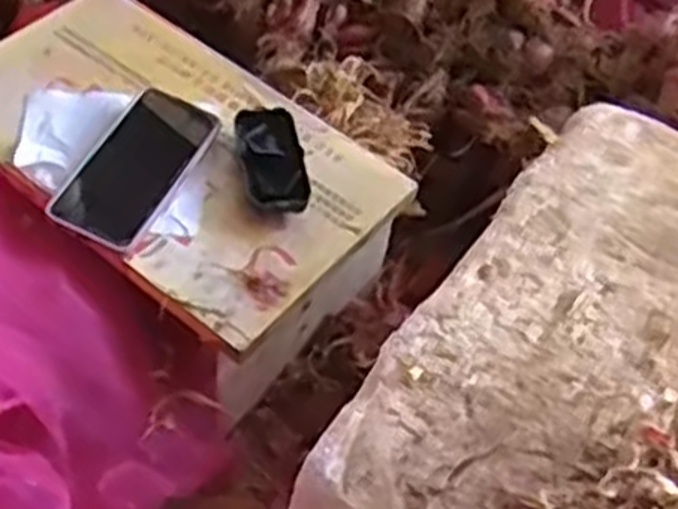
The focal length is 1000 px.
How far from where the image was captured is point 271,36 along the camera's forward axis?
100.6cm

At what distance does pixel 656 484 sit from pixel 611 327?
17.7cm

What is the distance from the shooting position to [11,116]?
0.841m

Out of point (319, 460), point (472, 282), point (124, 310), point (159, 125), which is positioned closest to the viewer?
point (319, 460)

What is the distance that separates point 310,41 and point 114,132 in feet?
0.915

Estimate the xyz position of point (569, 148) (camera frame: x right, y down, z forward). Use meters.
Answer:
(0.164, -0.075, 0.721)

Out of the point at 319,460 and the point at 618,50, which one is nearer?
the point at 319,460

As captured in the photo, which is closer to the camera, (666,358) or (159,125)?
(666,358)

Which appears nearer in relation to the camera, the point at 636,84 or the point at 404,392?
the point at 404,392

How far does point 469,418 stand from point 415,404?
3.2 centimetres

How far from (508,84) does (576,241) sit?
348mm

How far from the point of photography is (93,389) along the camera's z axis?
2.455 feet

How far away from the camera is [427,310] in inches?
24.71

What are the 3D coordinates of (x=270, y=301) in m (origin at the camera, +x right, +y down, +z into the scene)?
(-0.053, 0.036, 0.762)

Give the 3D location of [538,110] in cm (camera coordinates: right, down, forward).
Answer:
(19.5, -14.2, 99.2)

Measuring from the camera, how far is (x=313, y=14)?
40.39 inches

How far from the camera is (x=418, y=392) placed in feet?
1.921

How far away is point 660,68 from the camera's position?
944 mm

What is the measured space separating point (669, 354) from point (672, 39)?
1.409 ft

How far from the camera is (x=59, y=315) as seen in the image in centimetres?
73.5

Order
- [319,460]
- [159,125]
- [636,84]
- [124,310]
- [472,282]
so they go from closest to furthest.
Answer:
[319,460] < [472,282] < [124,310] < [159,125] < [636,84]

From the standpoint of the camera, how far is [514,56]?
0.985m

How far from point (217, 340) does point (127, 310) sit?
7.6 centimetres
